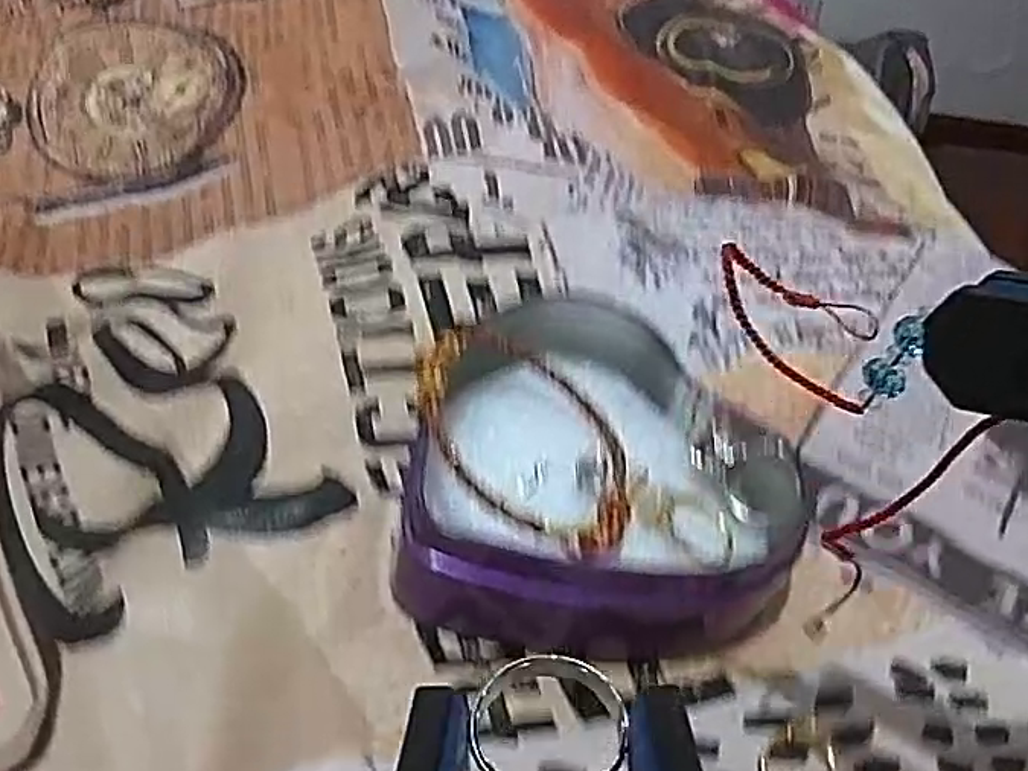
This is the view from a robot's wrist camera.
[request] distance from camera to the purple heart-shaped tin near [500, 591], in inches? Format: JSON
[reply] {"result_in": 8}
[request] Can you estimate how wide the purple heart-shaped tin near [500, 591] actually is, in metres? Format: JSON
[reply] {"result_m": 0.10}
